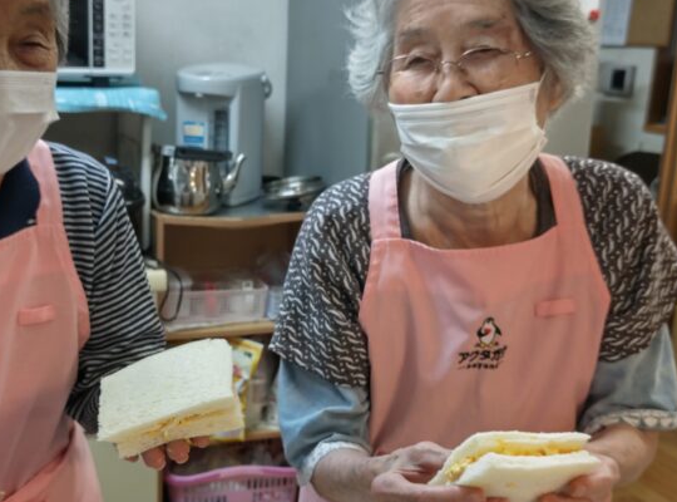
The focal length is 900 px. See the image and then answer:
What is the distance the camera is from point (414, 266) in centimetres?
125

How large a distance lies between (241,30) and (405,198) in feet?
6.28

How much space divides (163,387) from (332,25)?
194 centimetres

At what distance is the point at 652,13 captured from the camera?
3.87m

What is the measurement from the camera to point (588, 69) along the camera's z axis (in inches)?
51.6

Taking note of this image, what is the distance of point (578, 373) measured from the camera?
1317mm

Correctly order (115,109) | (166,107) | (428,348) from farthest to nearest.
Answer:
(166,107) > (115,109) > (428,348)

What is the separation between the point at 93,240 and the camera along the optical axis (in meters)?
1.19

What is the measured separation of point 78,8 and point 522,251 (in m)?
1.68

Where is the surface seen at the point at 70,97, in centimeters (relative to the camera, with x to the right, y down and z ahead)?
(-72, -41, 244)

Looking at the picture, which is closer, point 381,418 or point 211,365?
point 211,365

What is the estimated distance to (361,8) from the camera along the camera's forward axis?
1.38 m

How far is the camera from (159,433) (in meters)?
0.98

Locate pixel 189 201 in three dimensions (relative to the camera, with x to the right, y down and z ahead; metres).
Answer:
(-0.42, -0.14, 2.58)

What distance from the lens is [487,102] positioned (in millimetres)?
1206

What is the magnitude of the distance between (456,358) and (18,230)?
0.61 m

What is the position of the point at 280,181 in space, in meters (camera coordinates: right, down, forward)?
(-0.18, -0.22, 2.84)

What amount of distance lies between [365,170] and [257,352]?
62 cm

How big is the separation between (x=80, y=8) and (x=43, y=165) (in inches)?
56.6

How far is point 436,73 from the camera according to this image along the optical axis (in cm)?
123

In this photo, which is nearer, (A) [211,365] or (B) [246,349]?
(A) [211,365]

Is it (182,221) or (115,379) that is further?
(182,221)

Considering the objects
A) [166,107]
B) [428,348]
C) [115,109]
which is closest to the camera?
[428,348]
